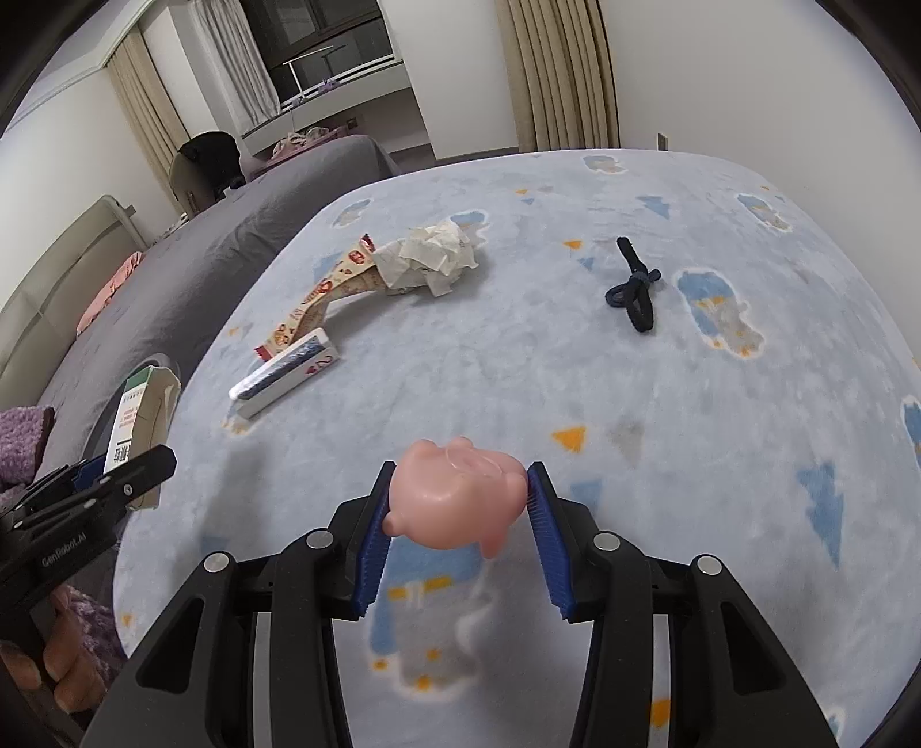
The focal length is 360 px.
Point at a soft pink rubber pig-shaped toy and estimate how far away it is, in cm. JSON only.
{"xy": [459, 494], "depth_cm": 9.3}
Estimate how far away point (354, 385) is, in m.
0.220
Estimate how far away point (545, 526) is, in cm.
9.2
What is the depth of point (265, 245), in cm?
65.3
